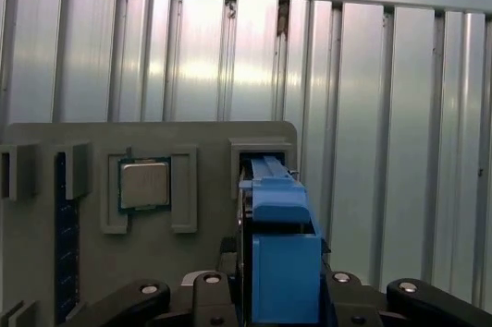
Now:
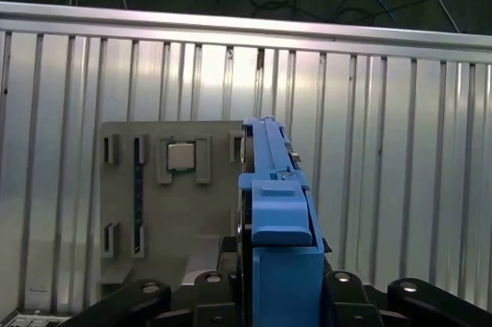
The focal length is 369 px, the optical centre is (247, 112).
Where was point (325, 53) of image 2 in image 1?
[391, 7]
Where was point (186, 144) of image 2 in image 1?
[154, 163]
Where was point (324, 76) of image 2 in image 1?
[390, 48]
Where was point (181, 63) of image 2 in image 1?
[147, 25]
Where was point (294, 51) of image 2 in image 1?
[340, 4]
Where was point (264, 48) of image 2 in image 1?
out of view
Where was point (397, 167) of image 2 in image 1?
out of view
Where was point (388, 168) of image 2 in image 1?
out of view
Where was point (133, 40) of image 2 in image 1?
out of view
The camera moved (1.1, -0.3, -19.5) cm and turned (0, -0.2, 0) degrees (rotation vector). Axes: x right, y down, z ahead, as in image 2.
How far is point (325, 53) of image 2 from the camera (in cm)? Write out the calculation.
In image 1: (391, 7)
Lens distortion: small
Corrected for the turn = (391, 7) rotated by (0, 0.2, 0) degrees = (392, 7)
Shift in x = 392 − 325 = 67 px
Pixels from centre = 392 − 247 = 145 px
Depth = (focal length × move right − pixels from centre × move ahead) ÷ shift = (369 × 1.1 − 145 × (-19.5)) ÷ 67 = (405.9 − (-2827.5)) ÷ 67 = 3233.4 ÷ 67 = 48.3 cm
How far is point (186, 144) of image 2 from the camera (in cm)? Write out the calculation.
In image 1: (154, 163)
Lens distortion: small
Corrected for the turn = (154, 163) rotated by (0, 0.2, 0) degrees = (155, 163)
Shift in x = 155 − 186 = -31 px
Pixels from centre = 155 − 247 = -92 px
Depth = (focal length × move right − pixels from centre × move ahead) ÷ shift = (369 × 1.1 − (-92) × (-19.5)) ÷ (-31) = (405.9 − 1794) ÷ (-31) = -1388.1 ÷ (-31) = 44.8 cm
